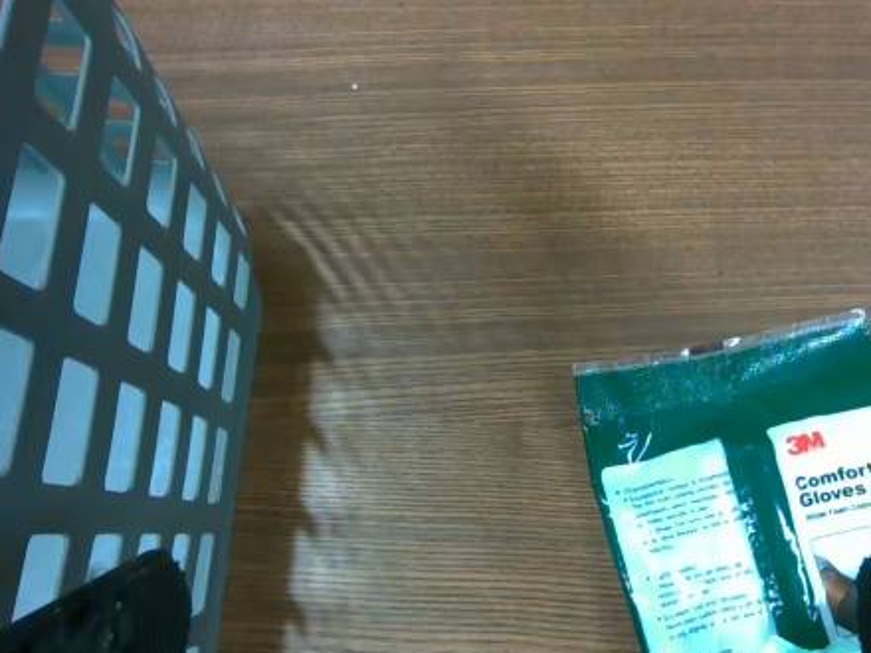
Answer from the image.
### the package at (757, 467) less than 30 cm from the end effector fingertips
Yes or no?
Yes.

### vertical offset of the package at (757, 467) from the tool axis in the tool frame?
8.2 cm down.

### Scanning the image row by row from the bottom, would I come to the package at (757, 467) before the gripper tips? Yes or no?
No.

